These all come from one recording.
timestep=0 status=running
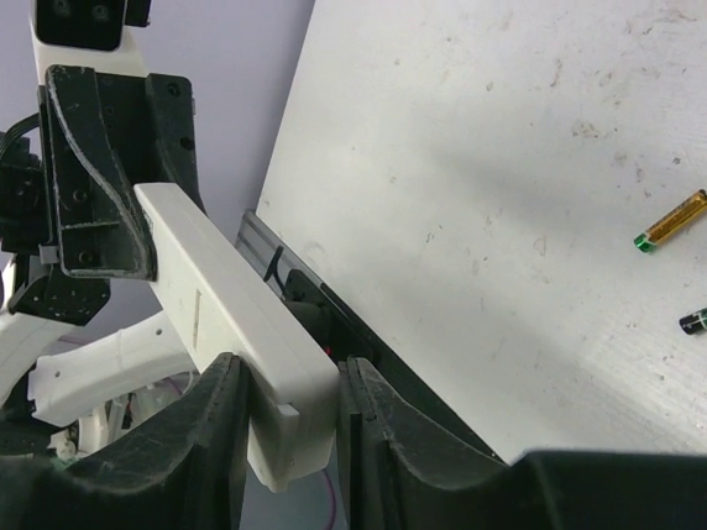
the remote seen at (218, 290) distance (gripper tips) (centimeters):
3.2
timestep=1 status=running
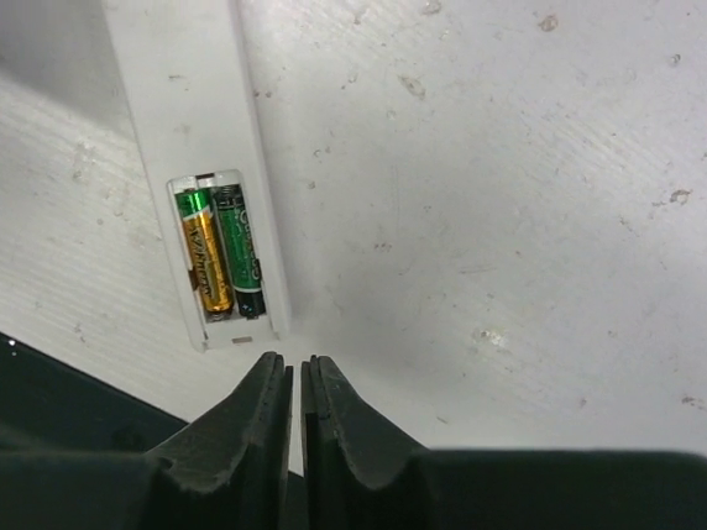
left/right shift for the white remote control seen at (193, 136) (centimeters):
left: 3.0
